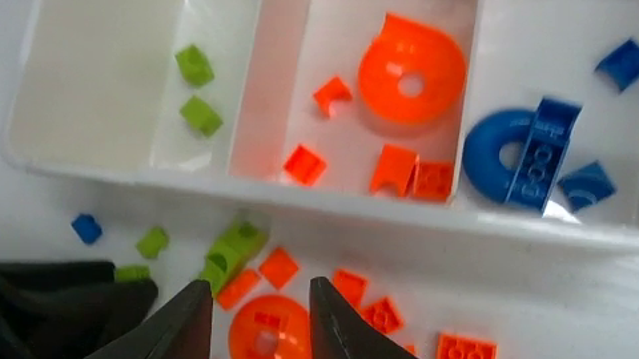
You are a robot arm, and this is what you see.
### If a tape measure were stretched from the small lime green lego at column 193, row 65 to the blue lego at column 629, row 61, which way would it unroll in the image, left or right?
Right

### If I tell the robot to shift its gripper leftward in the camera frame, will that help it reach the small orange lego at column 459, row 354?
No

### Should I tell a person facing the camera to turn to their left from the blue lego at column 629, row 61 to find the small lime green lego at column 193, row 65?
No

